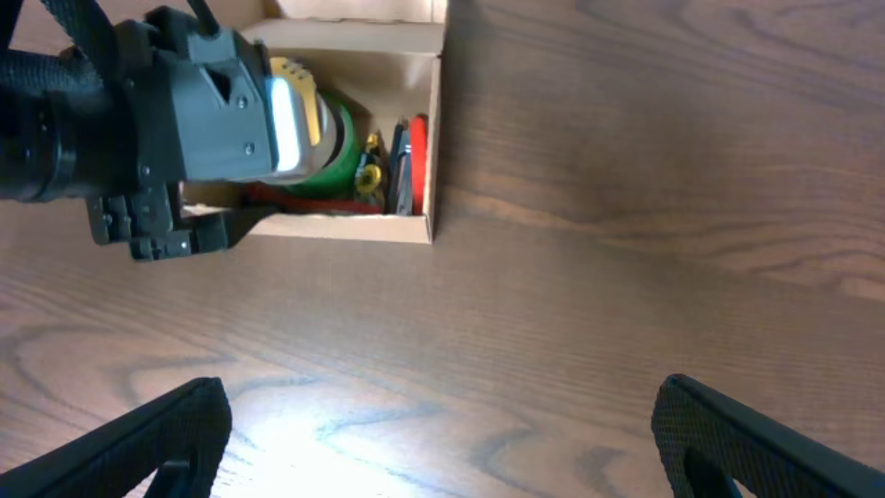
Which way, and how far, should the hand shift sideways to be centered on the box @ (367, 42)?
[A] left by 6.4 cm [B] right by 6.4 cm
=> [A] left by 6.4 cm
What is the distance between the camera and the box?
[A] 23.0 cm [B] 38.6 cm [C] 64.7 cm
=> [B] 38.6 cm
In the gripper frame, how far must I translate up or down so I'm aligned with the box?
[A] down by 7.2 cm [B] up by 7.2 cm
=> [B] up by 7.2 cm
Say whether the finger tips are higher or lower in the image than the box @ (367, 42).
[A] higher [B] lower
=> [B] lower
